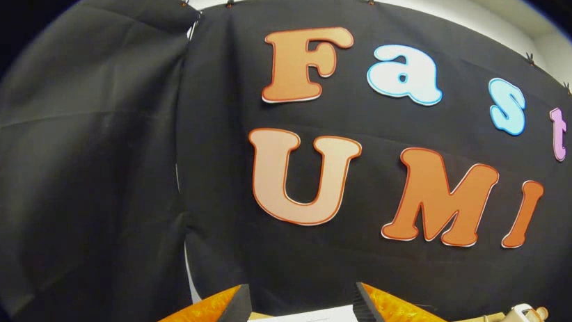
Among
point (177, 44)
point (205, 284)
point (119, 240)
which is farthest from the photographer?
point (205, 284)

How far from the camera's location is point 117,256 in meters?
0.444

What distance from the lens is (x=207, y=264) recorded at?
2.536 ft

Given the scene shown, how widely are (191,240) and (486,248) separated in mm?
1117

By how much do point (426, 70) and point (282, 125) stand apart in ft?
1.628

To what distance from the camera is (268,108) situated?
671 millimetres

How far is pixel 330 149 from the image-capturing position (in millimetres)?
614

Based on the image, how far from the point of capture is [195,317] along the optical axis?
82 millimetres

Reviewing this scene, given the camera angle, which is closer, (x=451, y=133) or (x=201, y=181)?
(x=451, y=133)

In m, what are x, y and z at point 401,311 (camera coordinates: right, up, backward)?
(0.062, -0.089, -0.080)

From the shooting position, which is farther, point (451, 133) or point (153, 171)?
point (153, 171)

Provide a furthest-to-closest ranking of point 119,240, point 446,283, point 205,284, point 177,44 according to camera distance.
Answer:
1. point 205,284
2. point 177,44
3. point 446,283
4. point 119,240

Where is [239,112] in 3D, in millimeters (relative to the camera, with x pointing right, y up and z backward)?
(-154, 185, -710)

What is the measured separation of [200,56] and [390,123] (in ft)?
2.294

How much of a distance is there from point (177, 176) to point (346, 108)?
62.1cm

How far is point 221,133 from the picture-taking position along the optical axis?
727mm

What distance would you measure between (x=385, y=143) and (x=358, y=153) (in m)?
0.082

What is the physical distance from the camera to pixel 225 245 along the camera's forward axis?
0.772 meters

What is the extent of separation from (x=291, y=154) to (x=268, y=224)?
0.276 m

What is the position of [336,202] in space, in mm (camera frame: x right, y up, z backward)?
(146, -133, -621)

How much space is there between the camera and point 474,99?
1.634ft

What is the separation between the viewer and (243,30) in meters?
0.680

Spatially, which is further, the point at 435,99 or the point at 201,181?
the point at 201,181
